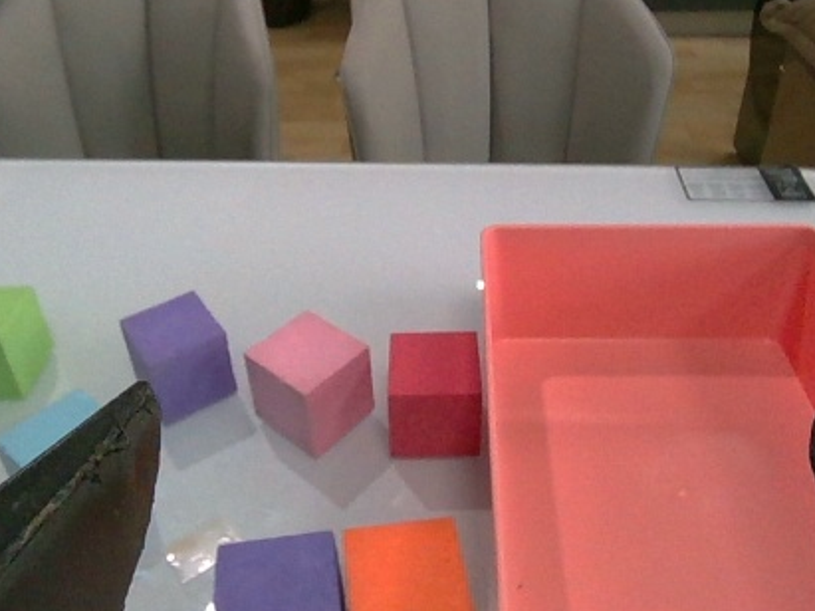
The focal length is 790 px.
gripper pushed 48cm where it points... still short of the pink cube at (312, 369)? nope
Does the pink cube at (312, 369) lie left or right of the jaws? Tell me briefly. Easy: left.
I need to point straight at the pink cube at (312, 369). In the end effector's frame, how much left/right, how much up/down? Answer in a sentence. Move 8.1cm left and 26.4cm down.
